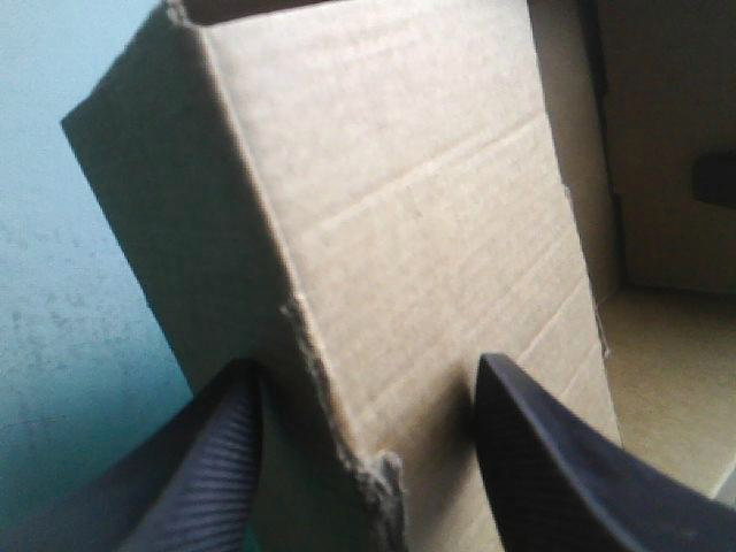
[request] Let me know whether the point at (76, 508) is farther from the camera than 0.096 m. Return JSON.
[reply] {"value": false}
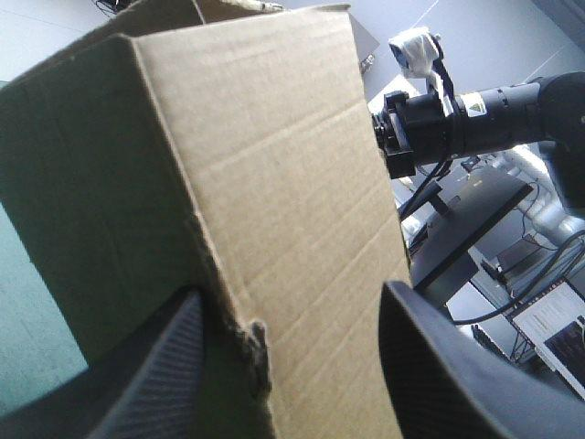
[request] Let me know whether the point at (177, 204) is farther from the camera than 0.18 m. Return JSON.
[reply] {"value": false}
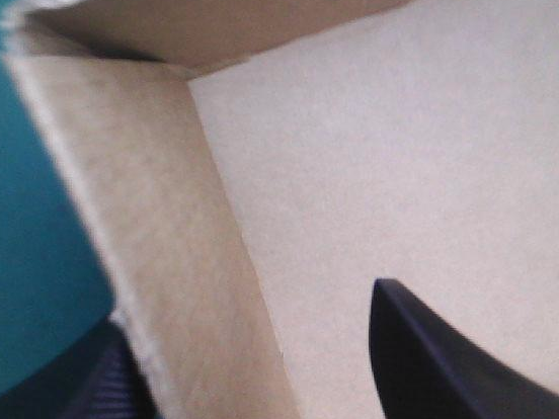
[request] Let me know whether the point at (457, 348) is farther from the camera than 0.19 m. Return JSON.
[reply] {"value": false}
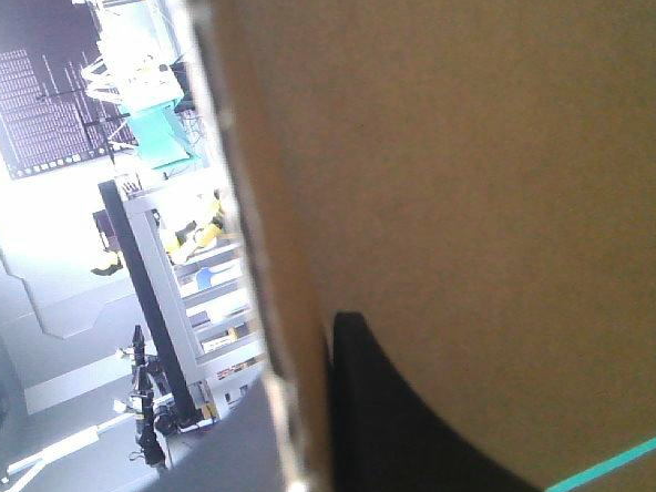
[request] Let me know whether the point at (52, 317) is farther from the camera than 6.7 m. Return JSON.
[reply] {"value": false}
